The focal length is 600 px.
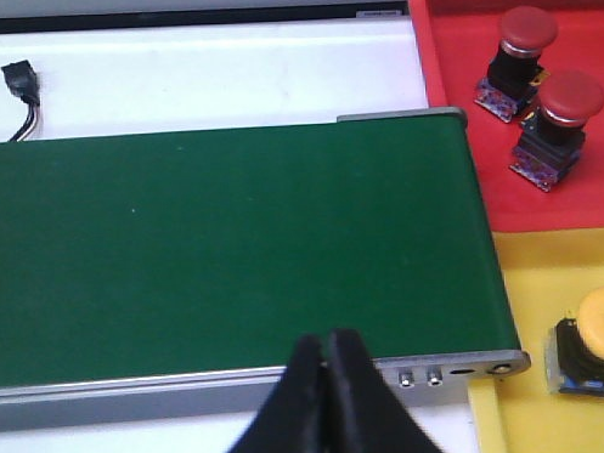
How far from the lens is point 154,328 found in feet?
0.98

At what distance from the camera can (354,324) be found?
0.963ft

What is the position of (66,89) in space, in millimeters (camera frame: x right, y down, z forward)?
(-185, -108, 480)

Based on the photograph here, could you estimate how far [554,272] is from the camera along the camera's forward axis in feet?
1.22

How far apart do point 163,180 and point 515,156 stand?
0.765 feet

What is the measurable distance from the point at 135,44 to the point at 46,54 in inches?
2.84

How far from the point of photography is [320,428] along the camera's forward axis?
0.276 ft

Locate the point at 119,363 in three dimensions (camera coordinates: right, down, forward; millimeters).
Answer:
(-86, 65, 290)

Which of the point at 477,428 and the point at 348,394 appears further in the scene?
the point at 477,428

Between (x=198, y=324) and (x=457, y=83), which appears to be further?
(x=457, y=83)

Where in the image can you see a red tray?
(450,37)

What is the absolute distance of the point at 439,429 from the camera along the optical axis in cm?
33.2

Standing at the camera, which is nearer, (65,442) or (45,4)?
(65,442)

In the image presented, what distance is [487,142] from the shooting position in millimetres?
430

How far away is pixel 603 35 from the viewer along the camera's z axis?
0.48 metres

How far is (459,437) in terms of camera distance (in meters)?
0.33

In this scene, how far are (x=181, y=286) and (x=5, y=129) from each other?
0.24 metres

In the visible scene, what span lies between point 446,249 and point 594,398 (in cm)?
12.2

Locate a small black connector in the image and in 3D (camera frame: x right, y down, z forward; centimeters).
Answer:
(21, 84), at (-21.4, -10.9, 46.6)

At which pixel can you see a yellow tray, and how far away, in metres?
(541, 271), 0.373 metres
